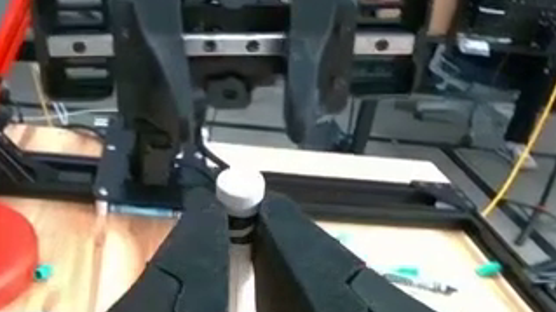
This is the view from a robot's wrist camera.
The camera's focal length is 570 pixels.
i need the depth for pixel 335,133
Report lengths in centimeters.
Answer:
295.6cm or so.
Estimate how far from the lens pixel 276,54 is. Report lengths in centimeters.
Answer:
About 26.9cm from the camera.
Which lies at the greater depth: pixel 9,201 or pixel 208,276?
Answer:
My answer is pixel 9,201.
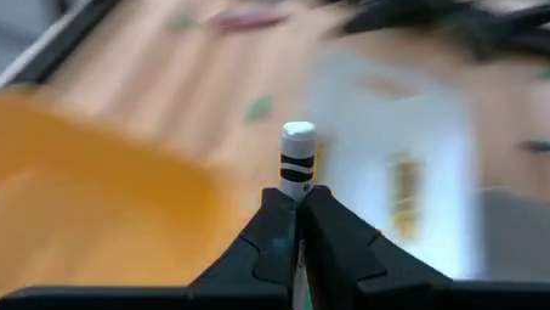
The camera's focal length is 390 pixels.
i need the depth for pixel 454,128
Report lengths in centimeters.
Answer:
34.3cm or so.
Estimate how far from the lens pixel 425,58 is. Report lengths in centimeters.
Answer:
About 52.3cm from the camera.
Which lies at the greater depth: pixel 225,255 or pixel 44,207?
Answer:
My answer is pixel 44,207.
